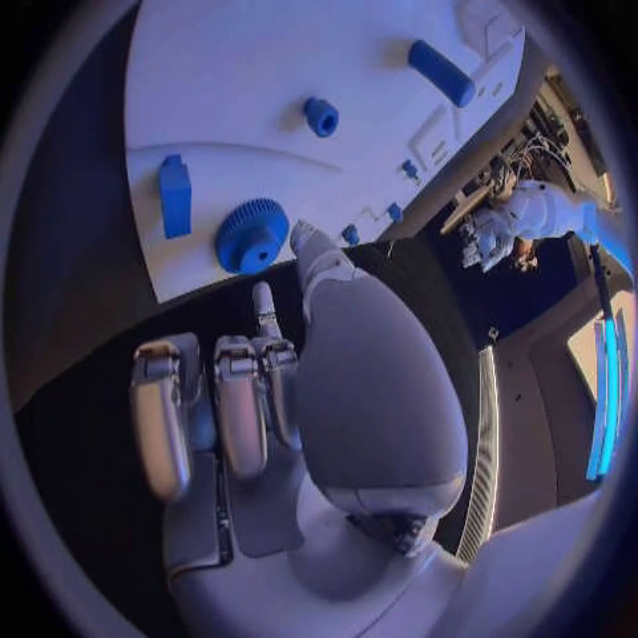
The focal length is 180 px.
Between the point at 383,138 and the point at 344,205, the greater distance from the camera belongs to the point at 344,205.
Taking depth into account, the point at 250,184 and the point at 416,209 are 42 centimeters apart.
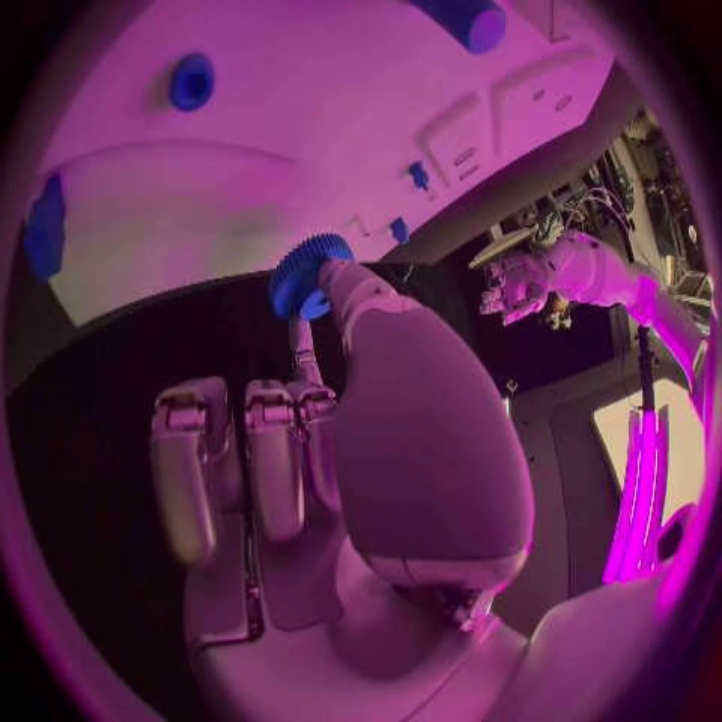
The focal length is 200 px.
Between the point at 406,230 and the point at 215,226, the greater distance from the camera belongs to the point at 406,230.
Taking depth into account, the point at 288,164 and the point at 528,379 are 319 centimeters apart.
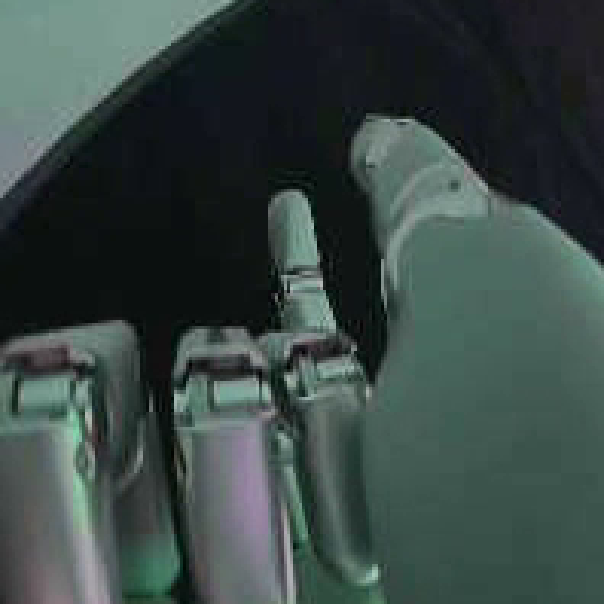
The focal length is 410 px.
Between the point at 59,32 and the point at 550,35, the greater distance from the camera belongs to the point at 550,35.
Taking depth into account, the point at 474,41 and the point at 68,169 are 85 centimeters apart.
